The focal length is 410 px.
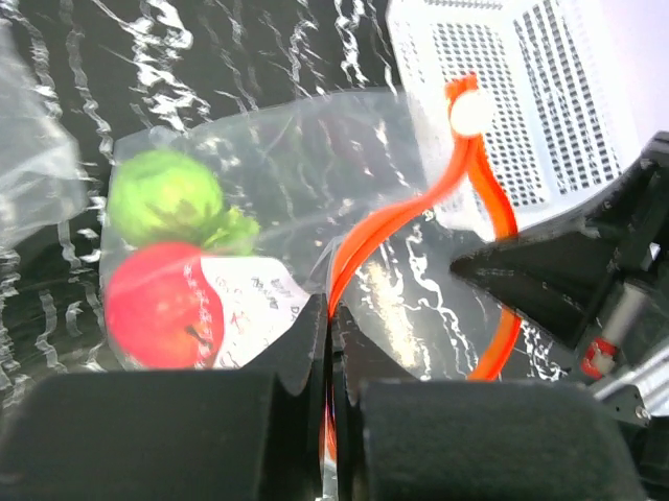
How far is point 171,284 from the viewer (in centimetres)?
34.1

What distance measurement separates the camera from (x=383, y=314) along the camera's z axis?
17.27 inches

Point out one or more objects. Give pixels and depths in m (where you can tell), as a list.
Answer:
- red-orange zipper (418, 209)
- red round fruit (162, 305): 0.338 m

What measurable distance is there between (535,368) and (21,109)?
1.973 feet

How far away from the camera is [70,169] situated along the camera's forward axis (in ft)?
1.158

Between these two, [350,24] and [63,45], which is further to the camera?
[350,24]

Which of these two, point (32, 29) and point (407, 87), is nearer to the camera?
point (32, 29)

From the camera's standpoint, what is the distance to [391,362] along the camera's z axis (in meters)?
0.087

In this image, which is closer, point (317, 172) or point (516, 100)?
point (317, 172)

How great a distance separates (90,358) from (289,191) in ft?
0.769

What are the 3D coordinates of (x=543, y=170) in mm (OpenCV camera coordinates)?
(281, -114, 549)

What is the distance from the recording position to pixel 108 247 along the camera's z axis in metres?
0.355

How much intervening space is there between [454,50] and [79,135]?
44.8cm

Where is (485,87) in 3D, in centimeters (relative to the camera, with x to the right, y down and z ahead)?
(19.8, -22.2, 53.7)

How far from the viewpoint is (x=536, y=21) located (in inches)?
20.91

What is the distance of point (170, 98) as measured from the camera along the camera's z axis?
39.3 centimetres

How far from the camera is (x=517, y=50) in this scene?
55.8 cm
